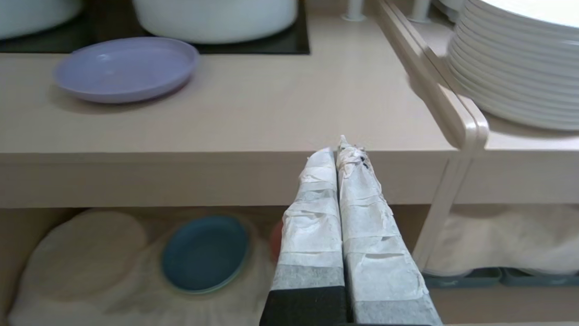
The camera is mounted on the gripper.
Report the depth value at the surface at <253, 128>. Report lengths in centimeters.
41

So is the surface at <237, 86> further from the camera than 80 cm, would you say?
no

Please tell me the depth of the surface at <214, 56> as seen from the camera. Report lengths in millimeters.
569

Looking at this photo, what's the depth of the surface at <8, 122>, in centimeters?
43

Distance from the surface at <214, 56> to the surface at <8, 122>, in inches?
11

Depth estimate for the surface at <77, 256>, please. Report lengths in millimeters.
767

